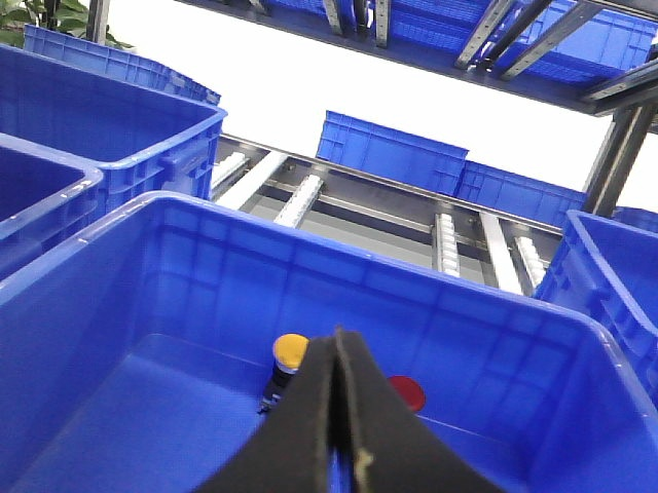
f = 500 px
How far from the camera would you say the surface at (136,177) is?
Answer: The camera is 0.526 m from the surface at (136,177).
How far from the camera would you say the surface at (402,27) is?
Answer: The camera is 1.366 m from the surface at (402,27).
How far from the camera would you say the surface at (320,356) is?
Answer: The camera is 0.101 m from the surface at (320,356).
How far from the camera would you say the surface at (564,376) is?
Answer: The camera is 0.441 m from the surface at (564,376).
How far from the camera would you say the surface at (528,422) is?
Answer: The camera is 0.472 m from the surface at (528,422).
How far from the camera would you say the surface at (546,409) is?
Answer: The camera is 0.456 m from the surface at (546,409).
